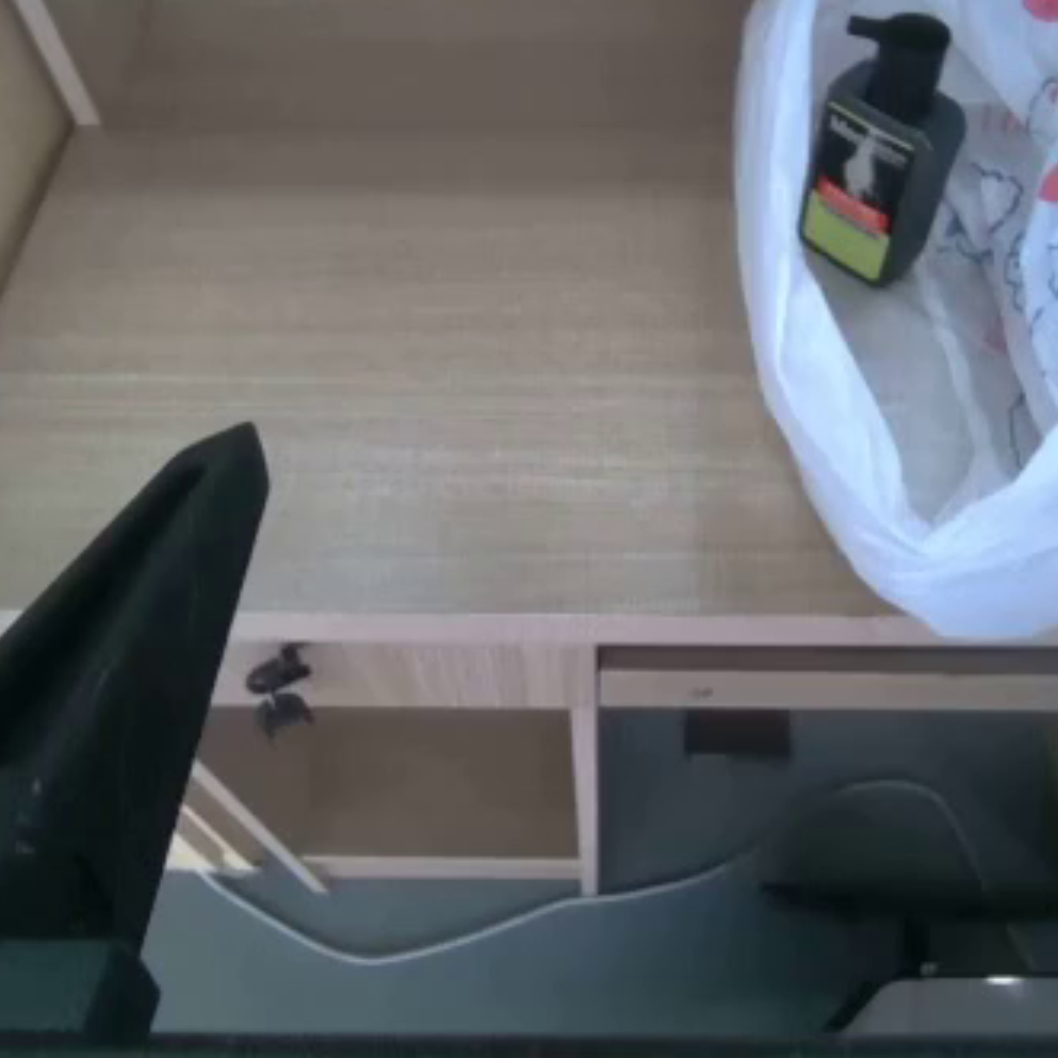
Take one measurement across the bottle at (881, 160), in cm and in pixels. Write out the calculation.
Physical span ~ 13.0 cm
Opposite edges: (850, 271), (924, 16)
Apparent span = sqrt((924 - 850)**2 + (271 - 16)**2) = 266 px
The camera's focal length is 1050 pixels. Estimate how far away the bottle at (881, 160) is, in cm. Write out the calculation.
Depth = focal length * physical span / apparent span = 1050 * 13.0 / 266 = 51.3 cm
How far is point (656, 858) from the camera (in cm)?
109.7
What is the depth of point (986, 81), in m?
0.542
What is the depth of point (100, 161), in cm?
60.8
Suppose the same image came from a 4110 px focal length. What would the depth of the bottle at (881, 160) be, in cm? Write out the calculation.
Depth = focal length * physical span / apparent span = 4110 * 13.0 / 266 = 200.9 cm
